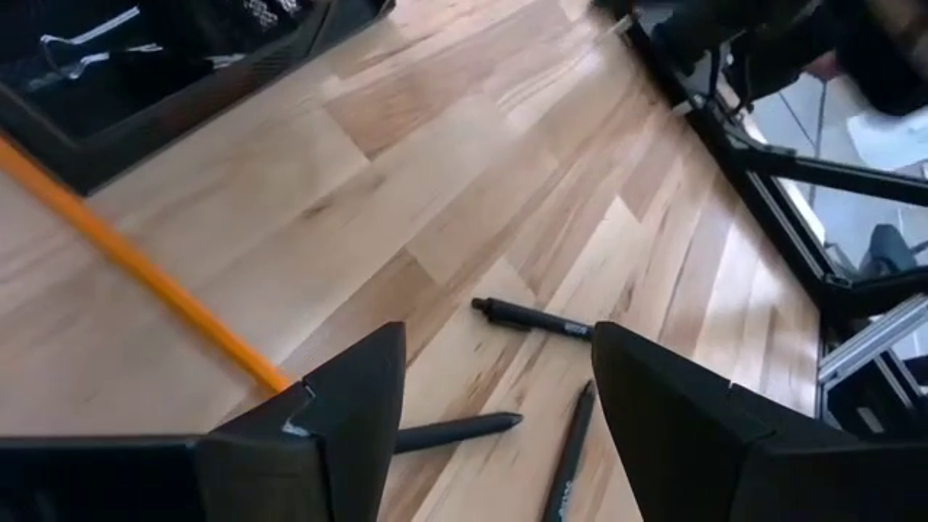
[INFO] the orange pencil near (x=138, y=268) lateral displacement: left by 131 mm
